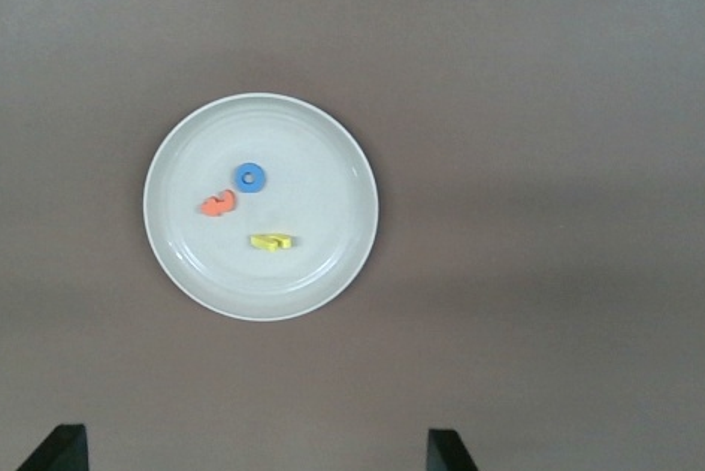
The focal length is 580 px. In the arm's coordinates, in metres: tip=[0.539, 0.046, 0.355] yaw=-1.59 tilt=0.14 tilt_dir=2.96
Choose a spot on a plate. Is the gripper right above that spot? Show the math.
Plate: pixel (262, 187)
Going straight down, the gripper lands at: (293, 199)
Gap right in the image ≈ -0.027 m
Gap up in the image ≈ 0.011 m
Image right, in the arm's axes = (cos(yaw), sin(yaw)) = (cos(-1.59), sin(-1.59)) = (-0.019, -1.000)
Image up, in the arm's axes = (-sin(yaw), cos(yaw)) = (1.000, -0.019)
Move = gap right · image right + gap up · image up = -0.027 · (-0.019, -1.000) + 0.011 · (1.000, -0.019) = (0.012, 0.027) m
Target = tip + move = (0.539, 0.046) + (0.012, 0.027) = (0.551, 0.073) m
Length of the move = √(0.012² + 0.027²) = 0.030 m
Lined up (within 0.02 m)? 0.030 ≥ 0.02, so no
